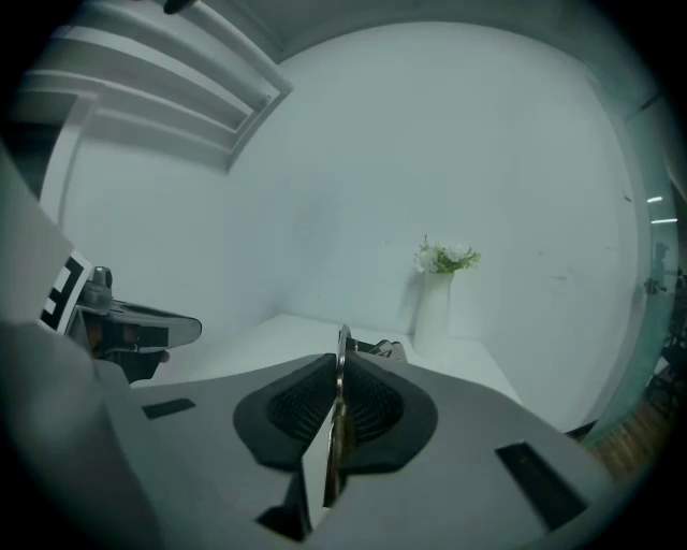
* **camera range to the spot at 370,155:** 52.4 centimetres
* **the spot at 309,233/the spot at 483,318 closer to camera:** the spot at 483,318
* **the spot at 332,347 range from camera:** 46.8 centimetres
